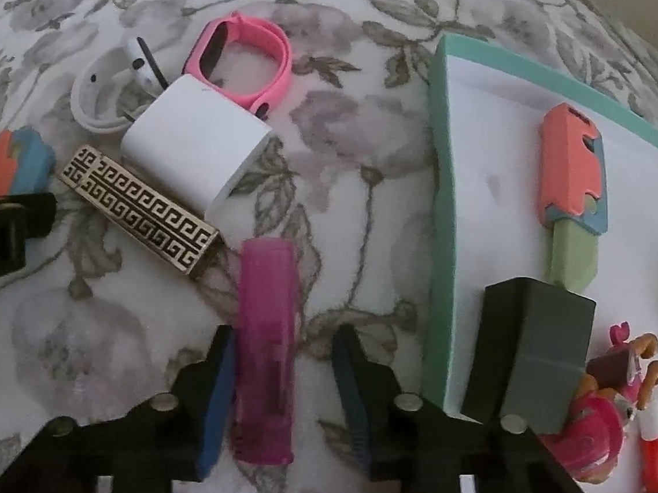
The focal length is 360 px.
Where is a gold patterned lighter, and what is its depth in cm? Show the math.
Position in the image: (143, 208)
Endpoints: (125, 231), (155, 190)
Size in pixels = √((155 − 125)² + (231 − 190)²) = 51 px
Real size ≈ 1.9 cm
Distance = focal length × real size / size in pixels = 360 × 1.9 / 51 = 13.4 cm
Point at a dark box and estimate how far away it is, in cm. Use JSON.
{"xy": [530, 356], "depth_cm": 9.0}
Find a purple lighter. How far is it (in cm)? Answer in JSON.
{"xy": [267, 350], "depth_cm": 11.0}
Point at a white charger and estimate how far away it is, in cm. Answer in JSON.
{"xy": [198, 145], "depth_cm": 11.9}
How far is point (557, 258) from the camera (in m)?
0.12
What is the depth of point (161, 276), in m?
0.13
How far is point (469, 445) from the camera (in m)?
0.06
